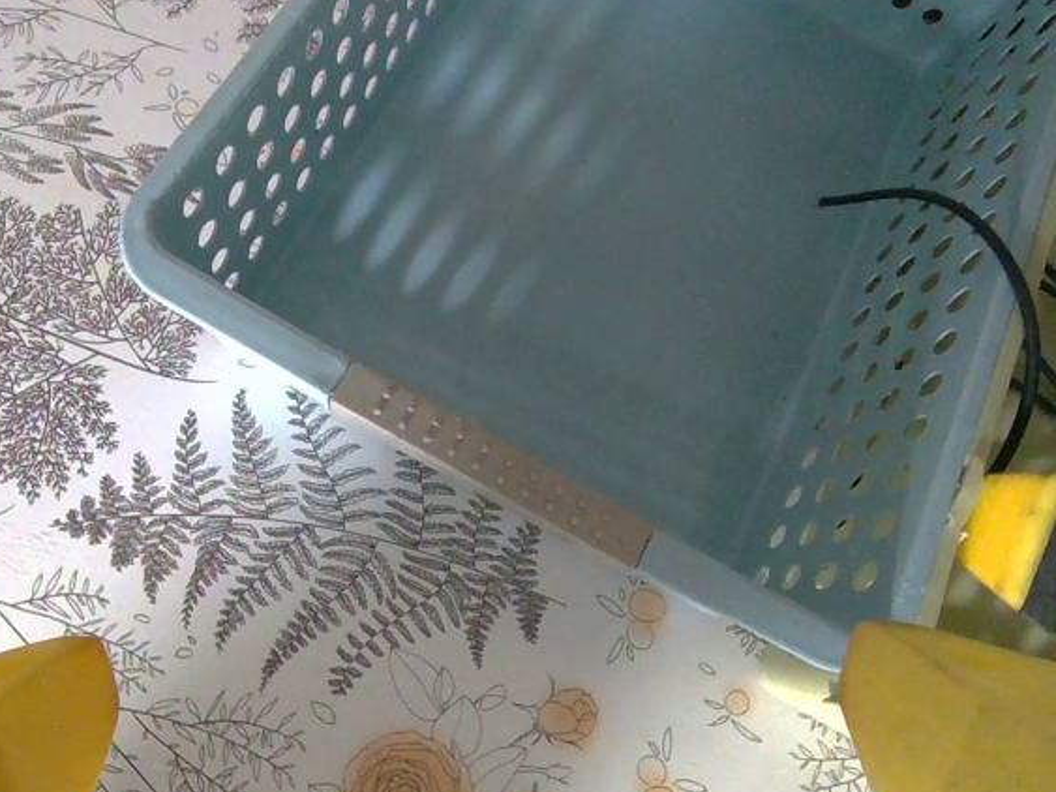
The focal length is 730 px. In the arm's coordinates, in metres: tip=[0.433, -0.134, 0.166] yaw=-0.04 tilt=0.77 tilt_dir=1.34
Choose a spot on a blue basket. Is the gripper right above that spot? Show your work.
Blue basket: pixel (494, 466)
Spot straight below the gripper: (392, 647)
Error right in the picture ≈ 0.016 m
Error up in the picture ≈ 0.040 m
Picture right, in the arm's axes = (cos(yaw), sin(yaw)) = (cos(-0.04), sin(-0.04)) = (0.999, -0.040)
Picture up, in the arm's axes = (-sin(yaw), cos(yaw)) = (0.040, 0.999)
Move = error right × picture right + error up × picture up = 0.016 × (0.999, -0.040) + 0.040 × (0.040, 0.999) = (0.018, 0.039) m
Target = tip + move = (0.433, -0.134) + (0.018, 0.039) = (0.451, -0.095) m
Length of the move = √(0.018² + 0.039²) = 0.043 m
Lined up (within 0.02 m)? 0.043 ≥ 0.02, so no
